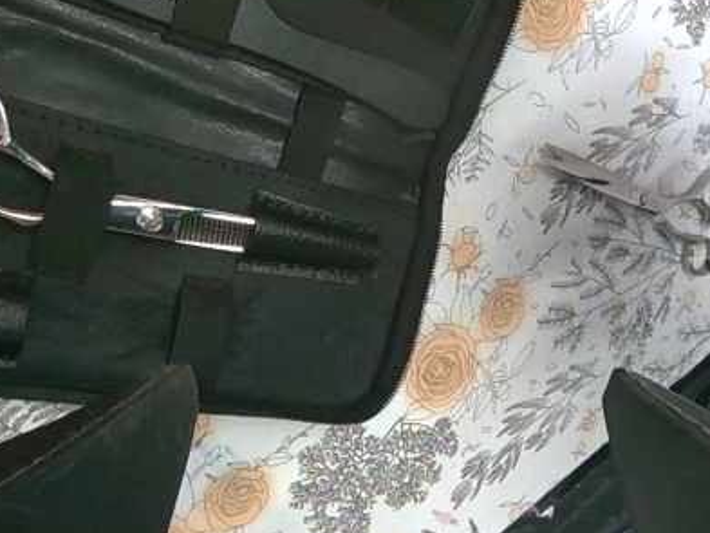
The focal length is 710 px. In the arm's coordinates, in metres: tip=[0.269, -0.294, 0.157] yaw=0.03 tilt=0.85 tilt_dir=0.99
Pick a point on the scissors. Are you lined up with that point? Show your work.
Scissors: pixel (201, 228)
Where the gripper would land, going straight down: (211, 288)
Gap right in the image ≈ -0.002 m
Gap up in the image ≈ 0.021 m
Image right, in the arm's axes = (cos(yaw), sin(yaw)) = (cos(0.03), sin(0.03)) = (1.000, 0.030)
Image up, in the arm's axes = (-sin(yaw), cos(yaw)) = (-0.030, 1.000)
Move = gap right × image right + gap up × image up = -0.002 × (1.000, 0.030) + 0.021 × (-0.030, 1.000) = (-0.003, 0.021) m
Target = tip + move = (0.269, -0.294) + (-0.003, 0.021) = (0.266, -0.273) m
Length of the move = √((-0.003)² + 0.021²) = 0.021 m
Lined up (within 0.02 m)? 0.021 ≥ 0.02, so no
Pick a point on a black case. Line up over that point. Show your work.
Black case: pixel (266, 38)
Where the gripper would land, going straight down: (211, 288)
Gap right in the image ≈ 0.022 m
Gap up in the image ≈ 0.084 m
Image right, in the arm's axes = (cos(yaw), sin(yaw)) = (cos(0.03), sin(0.03)) = (1.000, 0.030)
Image up, in the arm's axes = (-sin(yaw), cos(yaw)) = (-0.030, 1.000)
Move = gap right × image right + gap up × image up = 0.022 × (1.000, 0.030) + 0.084 × (-0.030, 1.000) = (0.019, 0.085) m
Target = tip + move = (0.269, -0.294) + (0.019, 0.085) = (0.288, -0.209) m
Length of the move = √(0.019² + 0.085²) = 0.087 m
Lined up already (within 0.02 m)? 0.087 ≥ 0.02, so no
